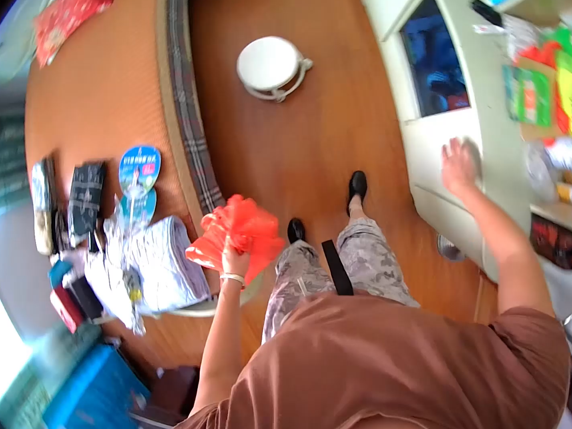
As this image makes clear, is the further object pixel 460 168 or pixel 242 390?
pixel 460 168

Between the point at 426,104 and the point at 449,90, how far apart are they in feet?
0.40

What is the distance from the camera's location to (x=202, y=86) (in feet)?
4.18

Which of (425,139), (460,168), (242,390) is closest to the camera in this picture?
(242,390)

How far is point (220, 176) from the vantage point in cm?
138.2

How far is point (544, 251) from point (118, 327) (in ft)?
9.80

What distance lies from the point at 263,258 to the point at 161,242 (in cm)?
38.0

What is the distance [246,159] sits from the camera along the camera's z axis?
1.27m

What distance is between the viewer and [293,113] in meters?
1.14

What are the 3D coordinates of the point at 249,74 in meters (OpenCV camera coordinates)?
(-0.179, -0.605, 0.937)

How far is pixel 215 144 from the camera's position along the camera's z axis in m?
1.34

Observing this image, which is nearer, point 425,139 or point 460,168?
point 460,168

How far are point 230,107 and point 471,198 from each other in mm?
1214

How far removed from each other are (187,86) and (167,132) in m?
0.30

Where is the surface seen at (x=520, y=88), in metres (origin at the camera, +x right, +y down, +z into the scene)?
(0.600, -0.354, 0.354)

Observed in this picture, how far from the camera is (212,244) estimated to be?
0.62 metres

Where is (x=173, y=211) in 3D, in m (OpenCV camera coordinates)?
(-0.411, -0.014, 0.824)

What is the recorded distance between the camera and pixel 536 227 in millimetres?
418

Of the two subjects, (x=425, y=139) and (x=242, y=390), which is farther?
(x=425, y=139)

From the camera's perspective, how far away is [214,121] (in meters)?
1.30

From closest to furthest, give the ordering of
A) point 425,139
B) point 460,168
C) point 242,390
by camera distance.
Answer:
point 242,390 < point 460,168 < point 425,139

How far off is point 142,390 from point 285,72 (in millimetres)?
3031

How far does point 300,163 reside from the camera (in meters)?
1.19
